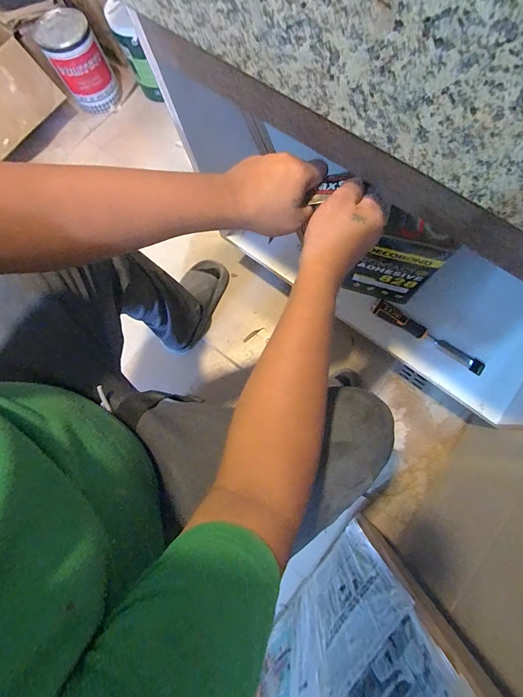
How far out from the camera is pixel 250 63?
0.279m

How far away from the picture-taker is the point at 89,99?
1162mm

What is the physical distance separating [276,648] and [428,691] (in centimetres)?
45.5

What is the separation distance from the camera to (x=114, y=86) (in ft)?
3.823

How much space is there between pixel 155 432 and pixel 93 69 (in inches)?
52.02

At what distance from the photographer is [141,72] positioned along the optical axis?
1104 millimetres

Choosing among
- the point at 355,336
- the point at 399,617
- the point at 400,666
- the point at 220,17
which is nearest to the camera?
the point at 220,17

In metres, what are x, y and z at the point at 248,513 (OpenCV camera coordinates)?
(-0.009, 0.131, 0.258)

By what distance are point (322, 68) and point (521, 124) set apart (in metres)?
0.148

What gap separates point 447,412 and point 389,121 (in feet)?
2.570

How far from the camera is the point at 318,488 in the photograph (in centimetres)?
32.7

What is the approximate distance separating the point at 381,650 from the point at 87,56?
63.84 inches

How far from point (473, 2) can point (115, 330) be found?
583mm

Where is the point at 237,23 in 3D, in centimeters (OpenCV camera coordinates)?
(-1.8, -26.1, 25.5)

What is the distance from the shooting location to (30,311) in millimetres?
433

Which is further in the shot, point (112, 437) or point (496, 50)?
point (112, 437)

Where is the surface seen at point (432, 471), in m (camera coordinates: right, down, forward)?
(0.446, 0.319, 0.796)

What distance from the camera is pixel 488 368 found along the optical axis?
68.2 cm

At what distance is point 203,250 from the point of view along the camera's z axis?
0.989 meters

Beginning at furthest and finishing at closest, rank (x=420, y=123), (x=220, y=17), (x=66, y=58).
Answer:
(x=66, y=58), (x=220, y=17), (x=420, y=123)

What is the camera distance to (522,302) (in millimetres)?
661

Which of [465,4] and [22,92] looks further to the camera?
[22,92]

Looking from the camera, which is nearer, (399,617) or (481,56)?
(481,56)
